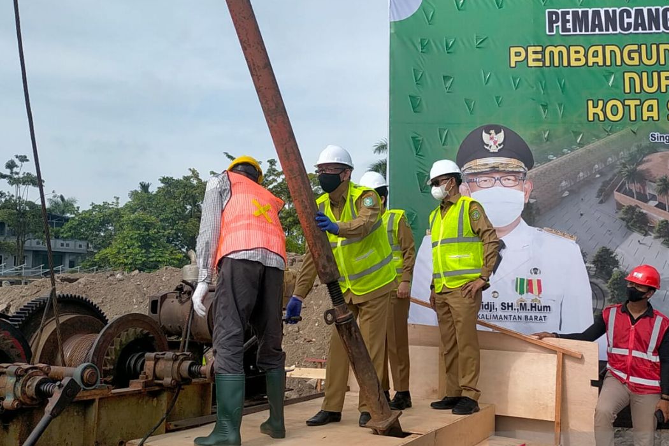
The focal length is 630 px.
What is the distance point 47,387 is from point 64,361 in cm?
85

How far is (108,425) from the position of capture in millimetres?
3696

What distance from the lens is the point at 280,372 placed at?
12.5 feet

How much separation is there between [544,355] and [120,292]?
15447 mm

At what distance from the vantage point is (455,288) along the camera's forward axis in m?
5.12

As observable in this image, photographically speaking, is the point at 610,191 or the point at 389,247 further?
the point at 610,191

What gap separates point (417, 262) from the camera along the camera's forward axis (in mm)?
7353

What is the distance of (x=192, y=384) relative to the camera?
434 cm

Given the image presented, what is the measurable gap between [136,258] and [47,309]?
103 feet

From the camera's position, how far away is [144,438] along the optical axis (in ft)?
11.7

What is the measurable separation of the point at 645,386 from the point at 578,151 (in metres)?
3.13

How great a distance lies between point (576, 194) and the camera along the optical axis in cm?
699

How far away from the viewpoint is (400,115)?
7.32 meters

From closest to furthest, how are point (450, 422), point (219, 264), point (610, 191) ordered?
point (219, 264)
point (450, 422)
point (610, 191)

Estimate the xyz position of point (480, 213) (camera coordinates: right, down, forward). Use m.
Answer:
(1.20, -0.08, 5.19)

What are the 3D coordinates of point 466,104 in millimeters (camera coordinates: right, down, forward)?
(1516, -1361, 7230)

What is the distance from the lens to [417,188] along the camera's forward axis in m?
7.30

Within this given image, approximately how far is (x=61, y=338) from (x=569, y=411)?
402cm

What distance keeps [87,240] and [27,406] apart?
46248mm

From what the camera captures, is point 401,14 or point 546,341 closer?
point 546,341

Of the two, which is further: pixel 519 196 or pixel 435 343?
pixel 519 196

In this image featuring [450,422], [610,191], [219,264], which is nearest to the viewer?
[219,264]

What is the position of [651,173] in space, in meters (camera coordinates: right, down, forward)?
(3.47, -0.54, 6.84)
